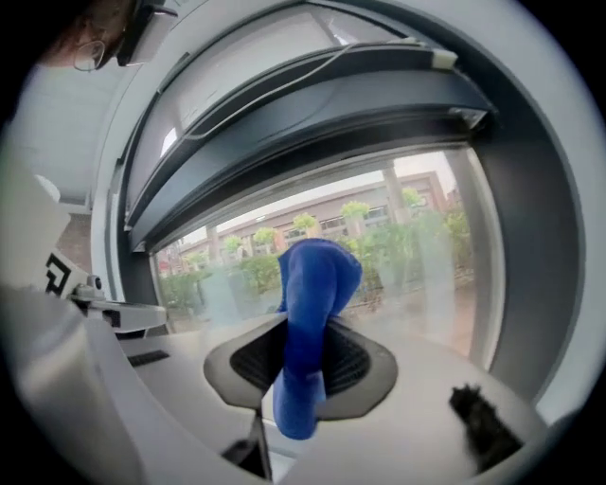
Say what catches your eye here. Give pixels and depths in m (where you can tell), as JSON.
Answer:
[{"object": "blue cloth", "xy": [317, 283], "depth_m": 0.088}, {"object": "dark frame post", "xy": [530, 255]}, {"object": "glass", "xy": [417, 237]}]

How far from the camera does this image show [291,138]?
12.6cm

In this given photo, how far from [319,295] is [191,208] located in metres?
0.28

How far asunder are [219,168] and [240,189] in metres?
0.06

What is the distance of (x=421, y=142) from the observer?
13.3 centimetres

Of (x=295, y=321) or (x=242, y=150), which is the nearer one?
(x=295, y=321)

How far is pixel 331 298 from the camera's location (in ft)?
0.29

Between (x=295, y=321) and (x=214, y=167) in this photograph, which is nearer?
(x=295, y=321)

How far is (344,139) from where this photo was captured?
0.473 feet

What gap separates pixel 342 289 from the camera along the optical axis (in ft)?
0.32

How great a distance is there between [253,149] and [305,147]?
0.210ft

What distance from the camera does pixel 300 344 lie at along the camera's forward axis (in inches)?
3.03

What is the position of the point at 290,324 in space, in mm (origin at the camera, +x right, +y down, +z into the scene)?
(-10, 51, 83)

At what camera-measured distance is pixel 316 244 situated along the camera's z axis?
0.333 ft

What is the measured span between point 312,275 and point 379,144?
172 mm

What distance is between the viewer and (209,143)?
0.488ft

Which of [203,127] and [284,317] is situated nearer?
[284,317]

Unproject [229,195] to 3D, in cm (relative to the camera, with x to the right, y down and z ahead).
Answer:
(-12.0, -7.5, 20.4)
